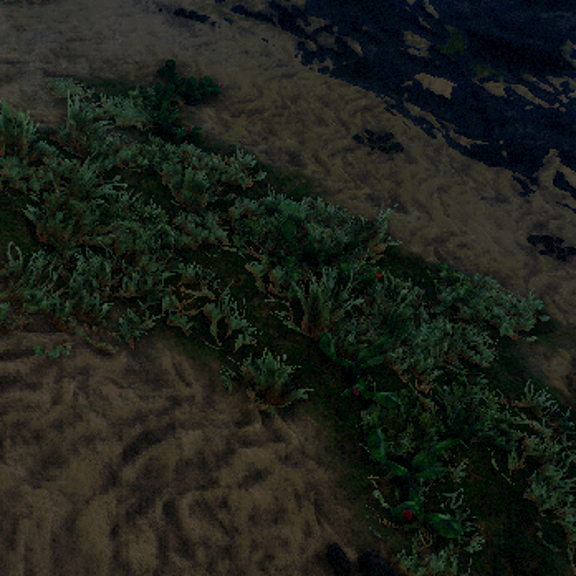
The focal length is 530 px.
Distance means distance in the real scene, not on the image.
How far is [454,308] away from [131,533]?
147 inches

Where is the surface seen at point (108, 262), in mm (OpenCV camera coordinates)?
(-1279, -189, 3725)

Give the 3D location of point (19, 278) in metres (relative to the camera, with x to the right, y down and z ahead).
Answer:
(-1.65, -0.06, 3.20)

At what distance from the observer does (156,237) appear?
426 cm

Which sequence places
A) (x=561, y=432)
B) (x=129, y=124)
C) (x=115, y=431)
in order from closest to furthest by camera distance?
(x=115, y=431) → (x=561, y=432) → (x=129, y=124)

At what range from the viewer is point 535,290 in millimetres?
6055

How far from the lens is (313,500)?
285 centimetres

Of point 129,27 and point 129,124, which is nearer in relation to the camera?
point 129,124

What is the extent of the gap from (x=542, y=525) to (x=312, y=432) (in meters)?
1.49

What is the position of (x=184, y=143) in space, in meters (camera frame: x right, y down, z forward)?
(-1.15, -1.61, 5.77)

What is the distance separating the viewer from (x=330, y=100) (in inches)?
324

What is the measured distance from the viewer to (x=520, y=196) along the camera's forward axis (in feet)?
25.5

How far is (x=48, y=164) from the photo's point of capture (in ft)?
15.2

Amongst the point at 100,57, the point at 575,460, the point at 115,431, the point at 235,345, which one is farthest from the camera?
the point at 100,57

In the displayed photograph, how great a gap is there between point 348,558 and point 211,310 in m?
1.82

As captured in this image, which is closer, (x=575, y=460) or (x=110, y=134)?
(x=575, y=460)

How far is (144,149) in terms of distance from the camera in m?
5.32

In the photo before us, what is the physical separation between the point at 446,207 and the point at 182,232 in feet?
12.8

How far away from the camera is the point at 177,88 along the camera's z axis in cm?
692

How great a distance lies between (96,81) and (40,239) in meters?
3.78

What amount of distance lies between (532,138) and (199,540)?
8154mm

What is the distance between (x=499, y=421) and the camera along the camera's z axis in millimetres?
3872

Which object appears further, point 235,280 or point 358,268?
point 358,268
